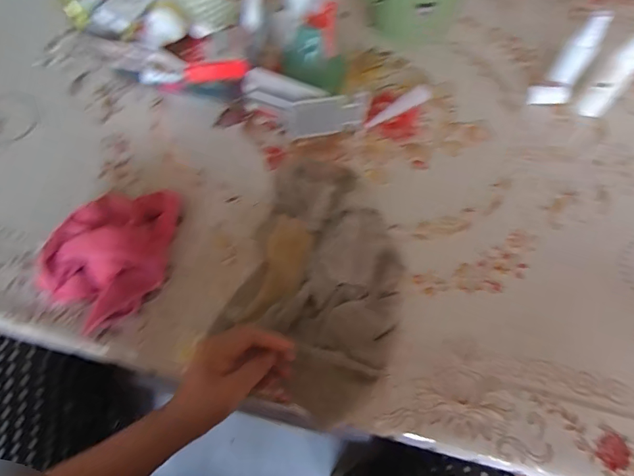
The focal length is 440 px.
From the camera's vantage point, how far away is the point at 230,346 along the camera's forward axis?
391mm

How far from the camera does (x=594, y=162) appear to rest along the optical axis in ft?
1.930

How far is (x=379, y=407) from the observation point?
44.0 centimetres

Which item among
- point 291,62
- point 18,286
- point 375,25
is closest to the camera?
point 18,286

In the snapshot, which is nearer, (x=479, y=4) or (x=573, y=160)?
(x=573, y=160)

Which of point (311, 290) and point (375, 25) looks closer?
point (311, 290)

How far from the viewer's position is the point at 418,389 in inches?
17.73

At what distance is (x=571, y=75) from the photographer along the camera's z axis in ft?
1.924

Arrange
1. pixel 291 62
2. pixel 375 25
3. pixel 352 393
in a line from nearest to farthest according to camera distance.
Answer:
pixel 352 393 < pixel 291 62 < pixel 375 25

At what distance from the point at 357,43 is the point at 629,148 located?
405 mm

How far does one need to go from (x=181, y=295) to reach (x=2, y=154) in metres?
0.321

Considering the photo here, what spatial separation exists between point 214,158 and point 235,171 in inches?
1.34

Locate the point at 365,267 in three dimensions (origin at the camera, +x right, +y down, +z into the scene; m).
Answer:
(0.053, 0.033, 0.478)

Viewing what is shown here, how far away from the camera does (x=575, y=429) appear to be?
17.25 inches

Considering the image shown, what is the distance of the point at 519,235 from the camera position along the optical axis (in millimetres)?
530

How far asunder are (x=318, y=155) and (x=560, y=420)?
0.399m

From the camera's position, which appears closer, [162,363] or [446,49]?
[162,363]

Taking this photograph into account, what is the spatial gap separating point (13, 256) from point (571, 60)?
0.731m

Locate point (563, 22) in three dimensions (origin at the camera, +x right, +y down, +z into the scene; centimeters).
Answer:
(40.2, -35.2, 71.6)

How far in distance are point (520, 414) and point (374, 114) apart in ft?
1.294

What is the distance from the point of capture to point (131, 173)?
553 mm

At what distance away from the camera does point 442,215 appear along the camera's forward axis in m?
0.545

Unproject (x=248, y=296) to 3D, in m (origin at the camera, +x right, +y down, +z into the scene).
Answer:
(-0.074, 0.064, 0.477)
